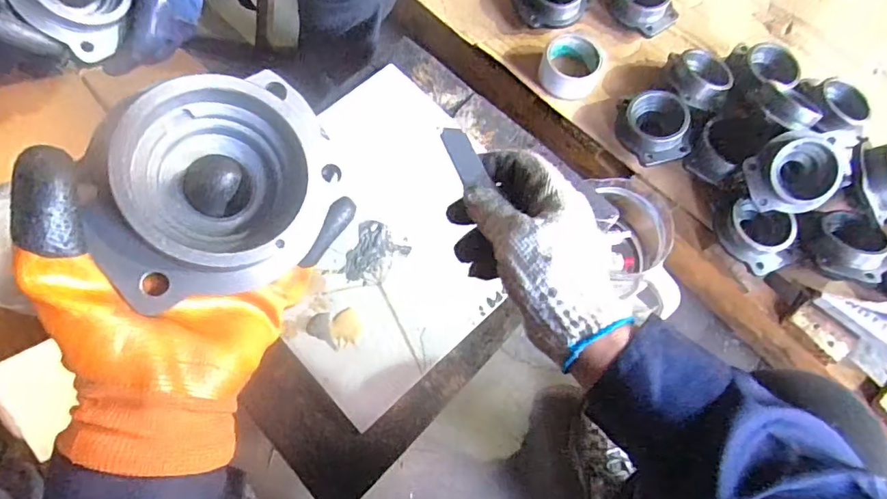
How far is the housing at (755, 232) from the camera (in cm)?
73.9
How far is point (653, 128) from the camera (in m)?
0.751
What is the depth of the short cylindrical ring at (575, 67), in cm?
82.6
